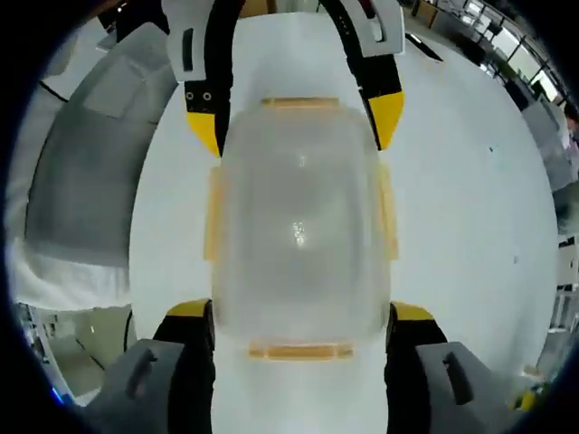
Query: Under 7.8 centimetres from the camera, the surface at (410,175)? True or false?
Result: false
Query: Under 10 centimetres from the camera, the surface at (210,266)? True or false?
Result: false
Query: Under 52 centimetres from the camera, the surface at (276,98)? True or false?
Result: true
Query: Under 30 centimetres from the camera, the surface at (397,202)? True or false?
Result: true
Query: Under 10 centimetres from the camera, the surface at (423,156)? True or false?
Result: false
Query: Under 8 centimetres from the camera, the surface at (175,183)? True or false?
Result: false
